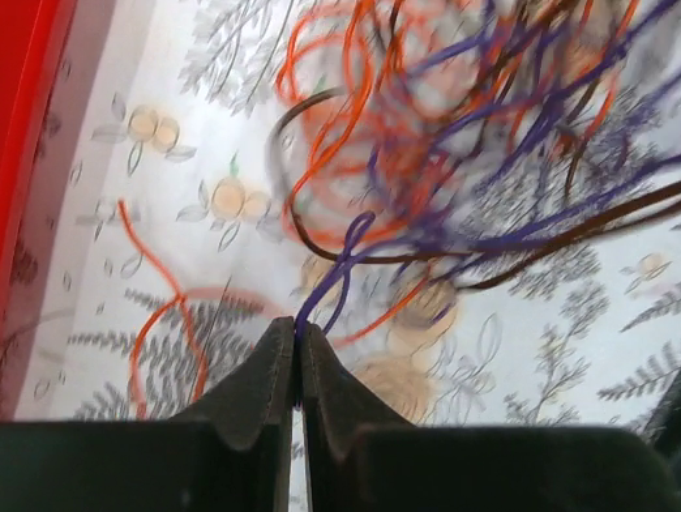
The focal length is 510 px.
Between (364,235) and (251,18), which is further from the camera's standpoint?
(364,235)

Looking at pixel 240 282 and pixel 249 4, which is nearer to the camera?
pixel 249 4

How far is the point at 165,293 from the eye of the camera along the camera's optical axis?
179 millimetres

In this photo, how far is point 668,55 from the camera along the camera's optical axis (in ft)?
0.611

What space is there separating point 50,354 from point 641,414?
0.784 feet

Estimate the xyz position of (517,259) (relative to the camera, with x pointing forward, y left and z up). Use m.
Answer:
(0.196, -0.066, -0.001)

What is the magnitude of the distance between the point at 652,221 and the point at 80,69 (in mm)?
210

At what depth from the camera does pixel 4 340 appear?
174mm

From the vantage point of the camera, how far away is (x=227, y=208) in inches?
6.89

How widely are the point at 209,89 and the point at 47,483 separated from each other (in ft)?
0.504

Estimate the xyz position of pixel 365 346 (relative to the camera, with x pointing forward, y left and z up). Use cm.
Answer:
(19.5, -0.9, -3.5)

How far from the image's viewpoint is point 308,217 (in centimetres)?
18.0

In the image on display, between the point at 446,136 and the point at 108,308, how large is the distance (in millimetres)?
134

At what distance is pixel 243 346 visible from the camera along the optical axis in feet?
0.614

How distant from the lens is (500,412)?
212mm

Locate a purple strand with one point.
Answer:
[337, 267]

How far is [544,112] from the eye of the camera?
18.4 centimetres

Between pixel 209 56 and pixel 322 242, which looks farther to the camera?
pixel 322 242
